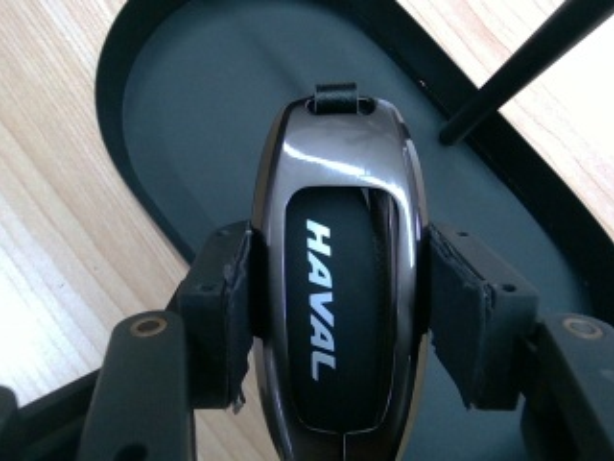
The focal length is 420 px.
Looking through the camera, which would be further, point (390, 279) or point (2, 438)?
point (390, 279)

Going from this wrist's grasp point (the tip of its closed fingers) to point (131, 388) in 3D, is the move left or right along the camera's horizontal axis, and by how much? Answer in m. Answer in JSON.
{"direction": "left", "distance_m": 0.031}

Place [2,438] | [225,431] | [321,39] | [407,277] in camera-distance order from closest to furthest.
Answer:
[2,438]
[407,277]
[225,431]
[321,39]

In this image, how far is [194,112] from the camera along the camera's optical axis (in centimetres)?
22.0

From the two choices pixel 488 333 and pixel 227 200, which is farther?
pixel 227 200

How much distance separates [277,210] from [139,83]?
179 mm

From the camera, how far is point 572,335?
0.209 ft

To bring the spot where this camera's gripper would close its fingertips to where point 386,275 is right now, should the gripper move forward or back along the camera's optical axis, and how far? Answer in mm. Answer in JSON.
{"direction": "back", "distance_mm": 28}

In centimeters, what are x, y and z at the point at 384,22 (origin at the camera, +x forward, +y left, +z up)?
(22.6, -4.2, 11.3)

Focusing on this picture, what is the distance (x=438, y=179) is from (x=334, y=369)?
0.157 metres

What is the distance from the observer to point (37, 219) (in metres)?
0.208

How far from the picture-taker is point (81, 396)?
0.210 feet

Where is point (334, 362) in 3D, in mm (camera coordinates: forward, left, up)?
(86, -6, -27)

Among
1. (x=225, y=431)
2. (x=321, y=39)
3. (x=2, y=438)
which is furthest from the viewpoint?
(x=321, y=39)

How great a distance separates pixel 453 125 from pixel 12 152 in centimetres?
22.6

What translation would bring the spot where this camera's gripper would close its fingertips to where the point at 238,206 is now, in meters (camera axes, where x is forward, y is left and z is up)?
(0.102, 0.042, 0.021)

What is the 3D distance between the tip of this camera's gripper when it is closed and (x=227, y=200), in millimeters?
115

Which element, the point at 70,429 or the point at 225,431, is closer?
the point at 70,429

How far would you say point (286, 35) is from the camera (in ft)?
0.750

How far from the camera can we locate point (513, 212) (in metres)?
0.217

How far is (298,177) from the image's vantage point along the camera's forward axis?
8.2 cm

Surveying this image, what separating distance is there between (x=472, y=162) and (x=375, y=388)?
0.549 feet

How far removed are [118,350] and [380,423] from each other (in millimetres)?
57

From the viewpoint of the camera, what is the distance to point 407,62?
227mm

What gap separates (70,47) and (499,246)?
25.1 cm

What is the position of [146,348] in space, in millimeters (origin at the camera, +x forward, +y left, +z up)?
(62, 24, -18)

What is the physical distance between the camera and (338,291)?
0.084m
